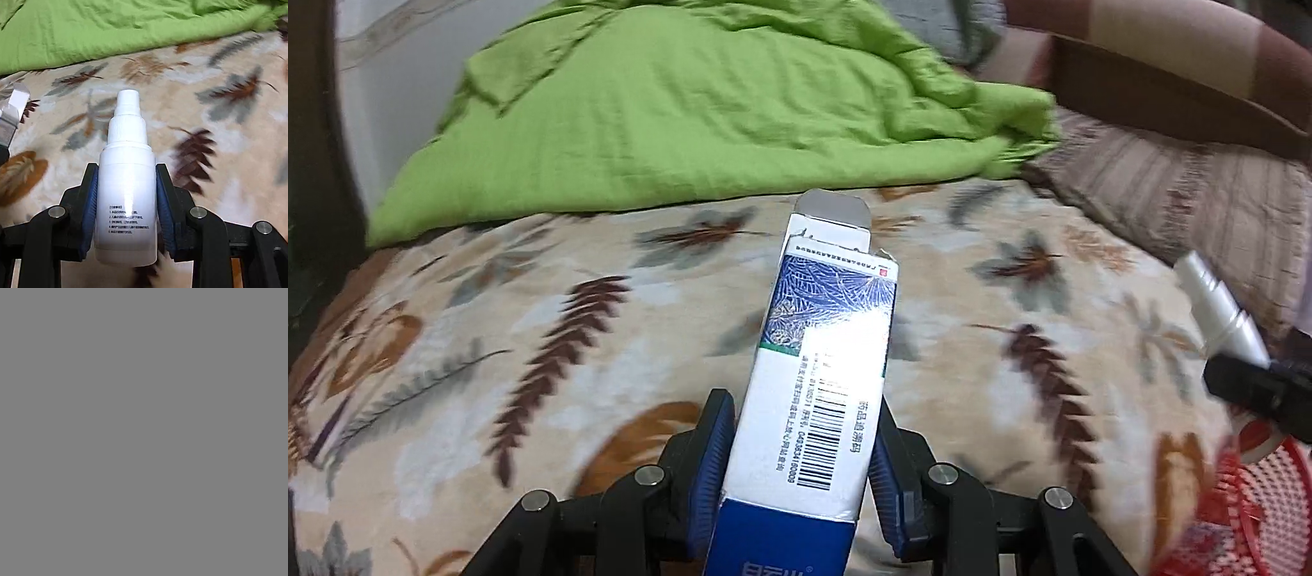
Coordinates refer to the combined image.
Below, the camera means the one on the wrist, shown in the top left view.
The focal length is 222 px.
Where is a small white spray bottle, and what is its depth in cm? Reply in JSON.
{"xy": [127, 188], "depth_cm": 10.2}
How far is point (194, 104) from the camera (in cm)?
35.1
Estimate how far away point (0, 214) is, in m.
0.25
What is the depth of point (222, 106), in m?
0.33
